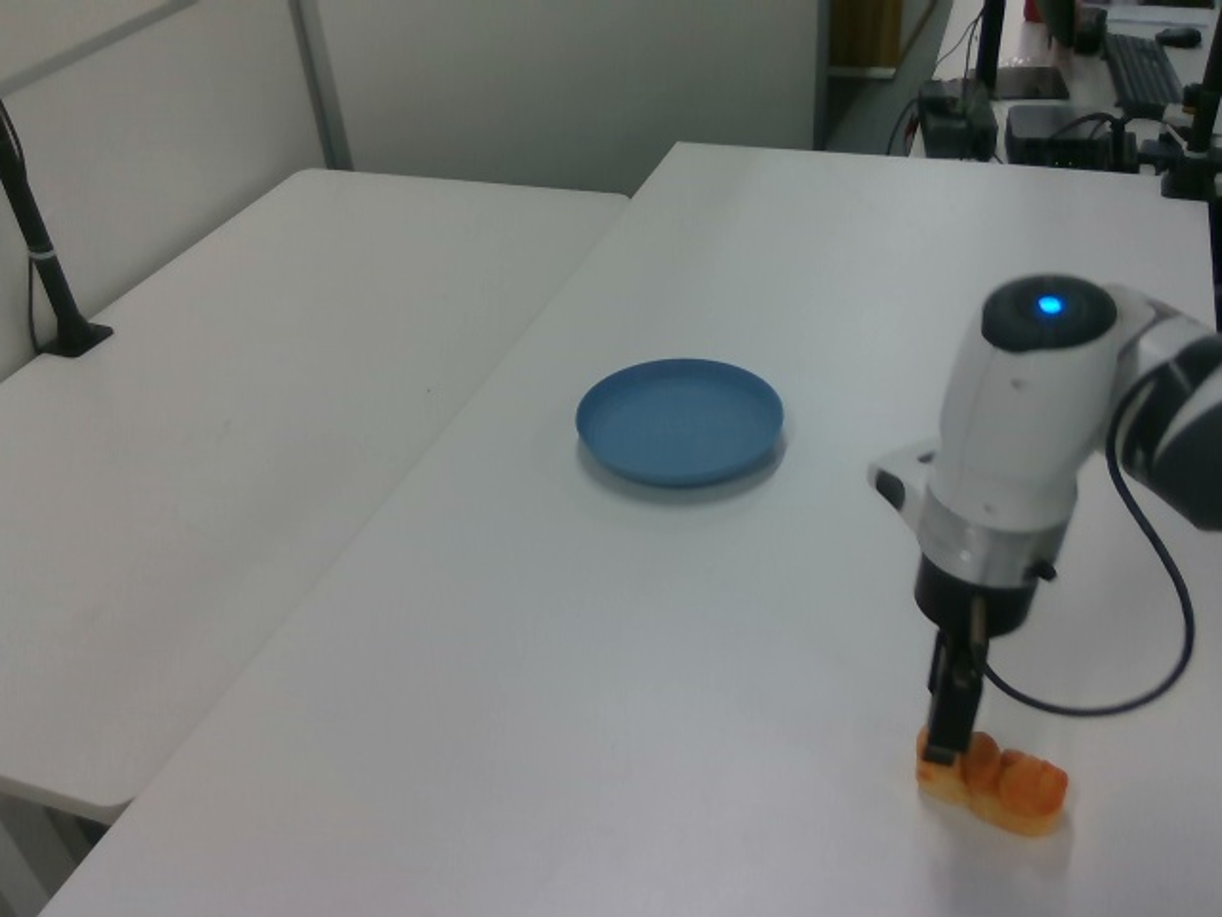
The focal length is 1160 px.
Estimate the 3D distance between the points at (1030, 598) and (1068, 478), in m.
0.109
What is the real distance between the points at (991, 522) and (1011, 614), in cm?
8.8
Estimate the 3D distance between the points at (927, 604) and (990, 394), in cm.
17.9
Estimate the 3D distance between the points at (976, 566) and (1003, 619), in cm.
5.7
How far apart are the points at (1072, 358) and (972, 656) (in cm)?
23.3
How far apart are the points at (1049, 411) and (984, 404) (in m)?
0.034
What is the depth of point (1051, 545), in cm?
69.3
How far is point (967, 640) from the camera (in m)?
0.749
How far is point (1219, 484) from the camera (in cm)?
62.2
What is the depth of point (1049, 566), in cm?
71.1
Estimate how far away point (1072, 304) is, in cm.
62.7
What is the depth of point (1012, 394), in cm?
62.5
